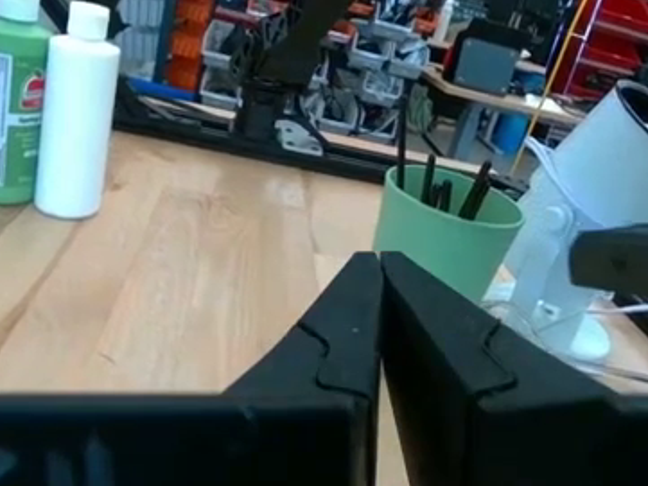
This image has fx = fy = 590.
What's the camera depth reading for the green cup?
about 32.3 centimeters
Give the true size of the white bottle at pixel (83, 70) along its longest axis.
about 16.2 centimeters
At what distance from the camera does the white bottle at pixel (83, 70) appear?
about 41.4 centimeters
